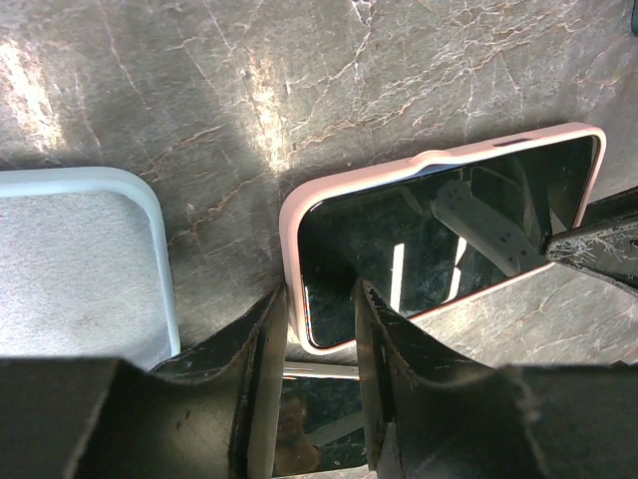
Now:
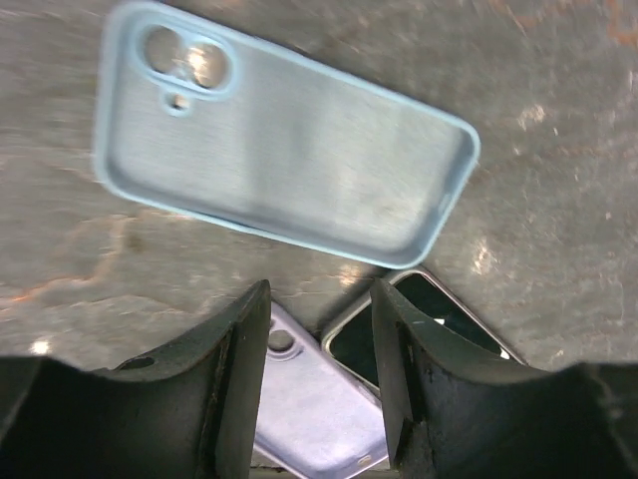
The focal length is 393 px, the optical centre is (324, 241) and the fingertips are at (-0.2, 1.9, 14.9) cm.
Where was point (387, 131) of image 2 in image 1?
out of view
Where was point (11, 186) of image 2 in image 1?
out of view
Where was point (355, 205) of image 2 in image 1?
[27, 338]
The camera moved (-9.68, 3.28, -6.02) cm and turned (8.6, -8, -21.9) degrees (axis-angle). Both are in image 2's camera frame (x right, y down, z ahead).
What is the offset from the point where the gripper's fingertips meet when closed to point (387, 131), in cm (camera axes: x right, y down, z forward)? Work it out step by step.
Same point in image 1: out of view, so can't triangulate
Depth ≈ 17.4 cm
Right of the camera = (x − centre x) × depth / focal length = (387 − 324) × 17.4 / 393 = 2.8 cm
Down from the camera = (y − centre y) × depth / focal length = (131 − 241) × 17.4 / 393 = -4.9 cm
Offset = (right, down, depth) − fingertips = (2.8, -4.9, 17.4) − (-0.2, 1.9, 14.9) = (3.0, -6.8, 2.5) cm
Between the fingers? no
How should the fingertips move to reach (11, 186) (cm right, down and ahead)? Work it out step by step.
Same point in image 1: out of view, so can't triangulate
Depth ≈ 16.5 cm
Right of the camera ≈ -13.4 cm
Down from the camera ≈ -2.4 cm
Offset = (right, down, depth) − fingertips = (-13.4, -2.4, 16.5) − (-0.2, 1.9, 14.9) = (-13.2, -4.3, 1.6) cm
Between the fingers? no
